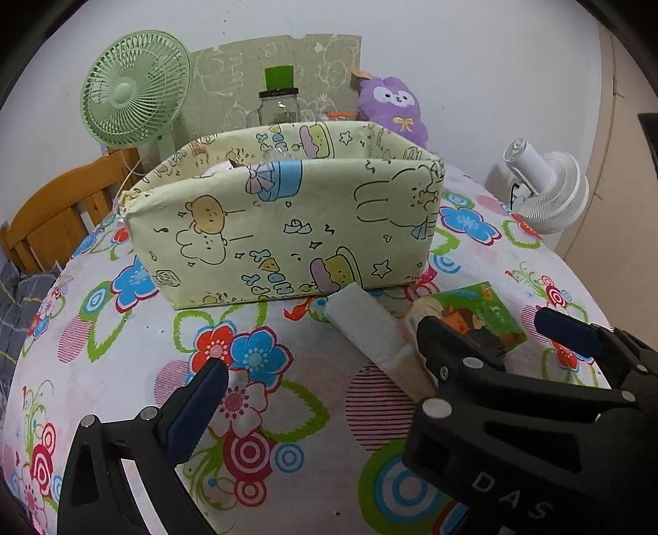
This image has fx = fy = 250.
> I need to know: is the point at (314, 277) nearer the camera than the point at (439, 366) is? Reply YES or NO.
NO
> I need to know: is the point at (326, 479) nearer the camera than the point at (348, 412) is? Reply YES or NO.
YES
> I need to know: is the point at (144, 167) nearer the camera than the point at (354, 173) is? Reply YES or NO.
NO
